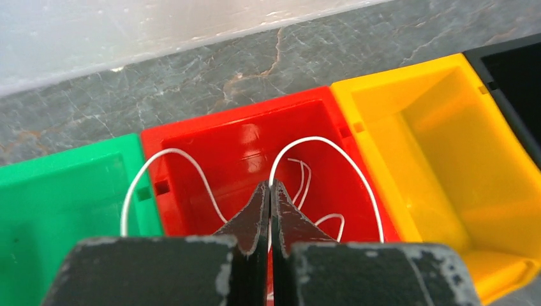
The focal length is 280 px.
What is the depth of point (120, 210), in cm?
20.4
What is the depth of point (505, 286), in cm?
19.6
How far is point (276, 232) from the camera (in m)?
0.084
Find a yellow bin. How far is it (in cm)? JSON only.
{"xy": [455, 173], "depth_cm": 24.0}
